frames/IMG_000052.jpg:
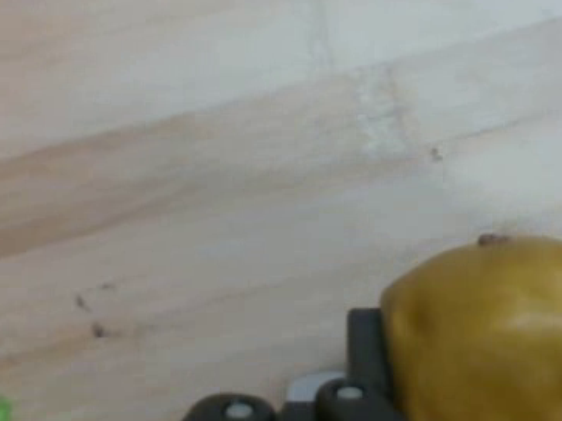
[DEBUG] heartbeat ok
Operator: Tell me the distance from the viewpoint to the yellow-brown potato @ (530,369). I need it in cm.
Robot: 14.6 cm or so.
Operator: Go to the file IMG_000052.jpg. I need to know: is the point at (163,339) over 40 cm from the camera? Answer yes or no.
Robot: No.
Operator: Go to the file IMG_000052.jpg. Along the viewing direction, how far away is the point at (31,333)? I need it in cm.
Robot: Looks like 23.4 cm.
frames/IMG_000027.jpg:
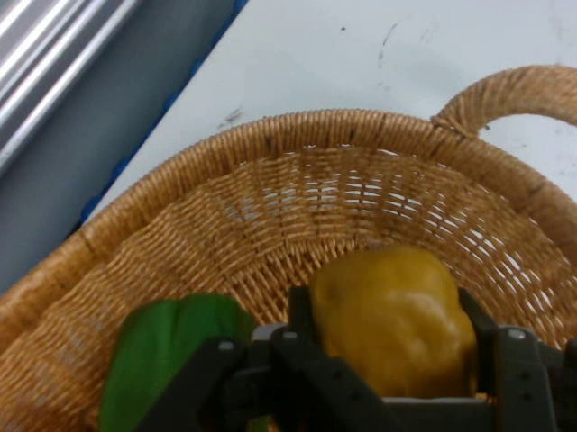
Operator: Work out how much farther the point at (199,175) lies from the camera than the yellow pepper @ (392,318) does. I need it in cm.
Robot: Roughly 12.2 cm farther from the camera.
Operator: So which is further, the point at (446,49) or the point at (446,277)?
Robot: Probably the point at (446,49).
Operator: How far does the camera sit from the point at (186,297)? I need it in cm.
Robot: Roughly 25.0 cm.
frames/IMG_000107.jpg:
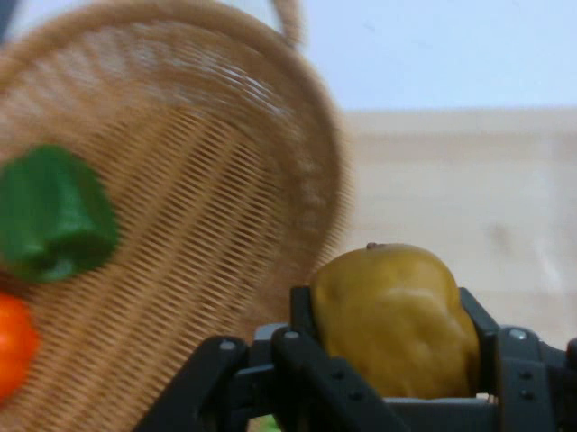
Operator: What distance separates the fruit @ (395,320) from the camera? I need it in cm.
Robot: I'd say 14.7 cm.
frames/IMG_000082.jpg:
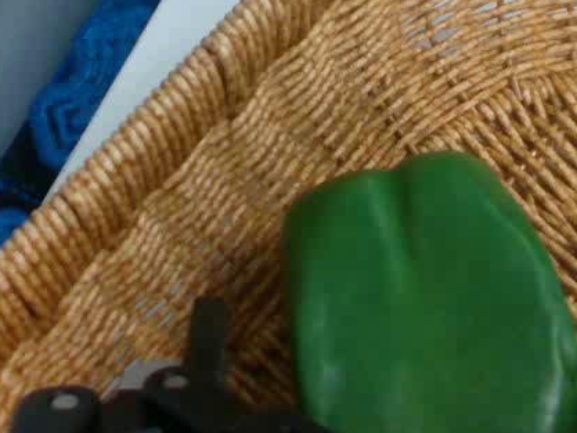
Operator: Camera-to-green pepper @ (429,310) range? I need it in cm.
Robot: The green pepper @ (429,310) sits about 18.4 cm away.
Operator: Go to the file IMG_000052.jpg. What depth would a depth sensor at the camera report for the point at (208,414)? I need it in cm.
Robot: Depth: 13.1 cm.
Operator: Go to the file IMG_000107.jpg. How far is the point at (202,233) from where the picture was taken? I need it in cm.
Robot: Close to 39.7 cm.
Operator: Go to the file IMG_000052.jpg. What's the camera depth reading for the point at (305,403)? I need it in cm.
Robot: Roughly 14.5 cm.
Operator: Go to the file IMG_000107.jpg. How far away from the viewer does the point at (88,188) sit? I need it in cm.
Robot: The point at (88,188) sits about 36.8 cm away.
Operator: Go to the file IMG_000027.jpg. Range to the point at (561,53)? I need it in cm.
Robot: The depth is 35.3 cm.
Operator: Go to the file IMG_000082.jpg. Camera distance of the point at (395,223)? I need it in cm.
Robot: Somewhere near 19.4 cm.
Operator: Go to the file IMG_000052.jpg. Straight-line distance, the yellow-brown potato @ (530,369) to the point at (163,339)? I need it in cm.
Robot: Somewhere around 11.0 cm.
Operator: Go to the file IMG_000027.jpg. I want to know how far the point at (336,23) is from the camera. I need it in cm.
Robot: The point at (336,23) sits about 36.5 cm away.
